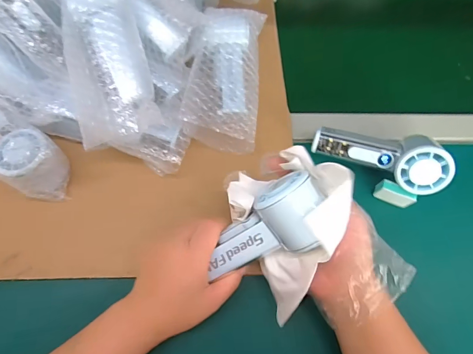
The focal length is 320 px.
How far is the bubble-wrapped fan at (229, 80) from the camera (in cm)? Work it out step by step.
Opposite edges: (228, 8), (216, 149)
Physical size ≈ 18.5 cm
Size in pixels = √((228 - 216)² + (149 - 8)²) = 142 px
Distance from the camera = focal length × physical size / size in pixels = 320 × 18.5 / 142 = 41.7 cm
